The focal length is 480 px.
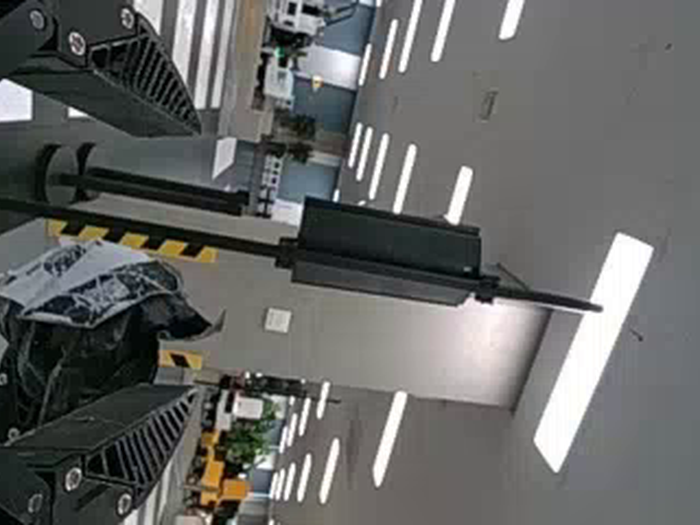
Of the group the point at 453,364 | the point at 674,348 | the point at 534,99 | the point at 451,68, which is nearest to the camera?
the point at 674,348

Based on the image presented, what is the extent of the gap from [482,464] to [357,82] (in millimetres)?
9527

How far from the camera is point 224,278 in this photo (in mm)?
2452

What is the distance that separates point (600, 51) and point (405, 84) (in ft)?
17.803

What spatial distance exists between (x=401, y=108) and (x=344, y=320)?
601.1cm

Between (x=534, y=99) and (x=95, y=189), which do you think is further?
(x=534, y=99)

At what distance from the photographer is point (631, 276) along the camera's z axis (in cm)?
209.2

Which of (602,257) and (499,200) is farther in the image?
(499,200)

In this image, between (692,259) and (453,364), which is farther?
(453,364)

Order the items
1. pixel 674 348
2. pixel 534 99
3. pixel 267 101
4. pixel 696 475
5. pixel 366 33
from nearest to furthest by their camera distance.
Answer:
pixel 696 475 < pixel 674 348 < pixel 534 99 < pixel 267 101 < pixel 366 33

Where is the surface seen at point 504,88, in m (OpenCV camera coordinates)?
(1.306, -1.476, 3.942)

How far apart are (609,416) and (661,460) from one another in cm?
32.0

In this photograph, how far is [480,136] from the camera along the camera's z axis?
167.03 inches

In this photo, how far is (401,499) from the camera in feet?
14.657

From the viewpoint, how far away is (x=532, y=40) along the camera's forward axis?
11.714 ft

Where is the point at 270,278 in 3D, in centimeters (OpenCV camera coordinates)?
(-41.3, 8.5, 248.1)

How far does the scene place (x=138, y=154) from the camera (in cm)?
337.2

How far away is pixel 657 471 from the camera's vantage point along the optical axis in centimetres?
177.1

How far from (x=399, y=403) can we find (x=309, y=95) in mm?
7964

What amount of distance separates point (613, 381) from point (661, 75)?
1.449 metres

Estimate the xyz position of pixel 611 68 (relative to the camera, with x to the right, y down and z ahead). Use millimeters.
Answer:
(1440, -1069, 2531)

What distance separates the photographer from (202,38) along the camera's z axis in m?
4.380

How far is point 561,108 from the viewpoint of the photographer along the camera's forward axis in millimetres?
2976
